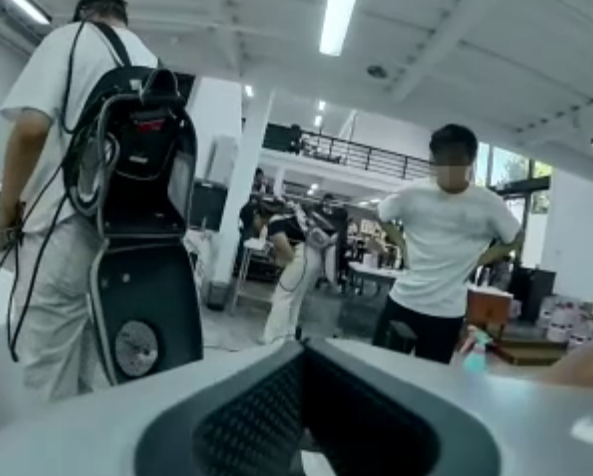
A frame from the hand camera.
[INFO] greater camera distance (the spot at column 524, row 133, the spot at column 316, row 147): spot at column 316, row 147
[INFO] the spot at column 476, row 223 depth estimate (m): 1.19
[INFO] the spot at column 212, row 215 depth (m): 3.46
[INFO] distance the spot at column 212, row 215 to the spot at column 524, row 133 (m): 4.13
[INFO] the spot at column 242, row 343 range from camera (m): 2.49
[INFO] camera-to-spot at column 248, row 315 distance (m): 3.11
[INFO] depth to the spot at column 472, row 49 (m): 2.11
